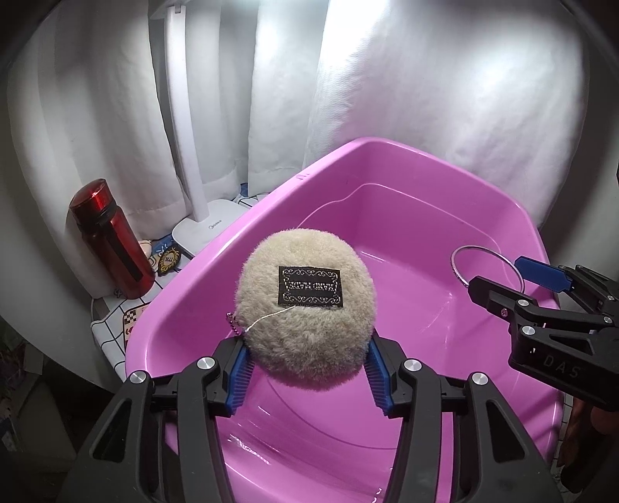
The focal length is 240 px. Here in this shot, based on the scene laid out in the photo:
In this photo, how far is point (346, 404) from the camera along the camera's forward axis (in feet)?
0.765

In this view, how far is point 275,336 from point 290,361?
0.012 metres

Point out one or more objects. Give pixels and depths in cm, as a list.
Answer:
- glossy pink plastic tub (387, 155): 28.0 cm
- black woven label (311, 287): 9.3 cm

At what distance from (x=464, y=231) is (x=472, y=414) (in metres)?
0.298

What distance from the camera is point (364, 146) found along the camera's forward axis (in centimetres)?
26.2

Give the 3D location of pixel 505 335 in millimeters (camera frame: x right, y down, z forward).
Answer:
(194, 75, 165)

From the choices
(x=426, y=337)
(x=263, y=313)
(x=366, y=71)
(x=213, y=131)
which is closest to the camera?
(x=263, y=313)

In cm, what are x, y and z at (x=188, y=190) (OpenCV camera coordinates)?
(-20.7, -11.7, 35.7)

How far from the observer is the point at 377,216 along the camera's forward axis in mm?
341

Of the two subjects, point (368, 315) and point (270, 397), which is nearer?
point (368, 315)

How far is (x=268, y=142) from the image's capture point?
1.250 ft

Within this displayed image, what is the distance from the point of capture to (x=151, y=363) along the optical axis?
3.39 inches

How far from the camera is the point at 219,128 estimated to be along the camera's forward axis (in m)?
0.349

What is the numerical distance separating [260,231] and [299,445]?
22.4cm

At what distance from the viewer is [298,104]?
1.100 feet

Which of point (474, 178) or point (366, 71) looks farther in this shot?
point (474, 178)

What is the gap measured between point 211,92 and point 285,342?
39.2 centimetres

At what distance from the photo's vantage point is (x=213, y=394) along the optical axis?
65mm
